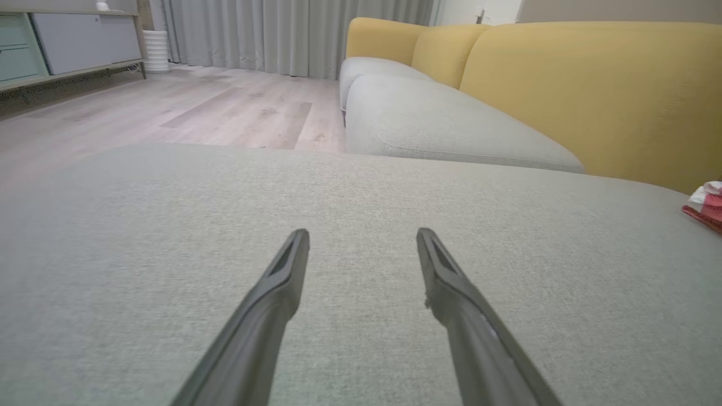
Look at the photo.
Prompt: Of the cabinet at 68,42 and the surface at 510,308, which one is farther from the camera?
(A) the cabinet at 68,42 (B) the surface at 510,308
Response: A

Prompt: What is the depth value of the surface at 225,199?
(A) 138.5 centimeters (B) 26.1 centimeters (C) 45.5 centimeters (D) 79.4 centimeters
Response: B

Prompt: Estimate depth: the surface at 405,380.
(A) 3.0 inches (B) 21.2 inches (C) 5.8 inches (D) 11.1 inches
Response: C

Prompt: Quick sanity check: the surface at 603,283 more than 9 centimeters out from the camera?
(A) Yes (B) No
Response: A

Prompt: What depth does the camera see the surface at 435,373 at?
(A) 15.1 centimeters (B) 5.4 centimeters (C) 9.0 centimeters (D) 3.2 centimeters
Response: A

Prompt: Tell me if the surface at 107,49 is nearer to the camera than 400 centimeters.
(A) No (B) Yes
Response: B

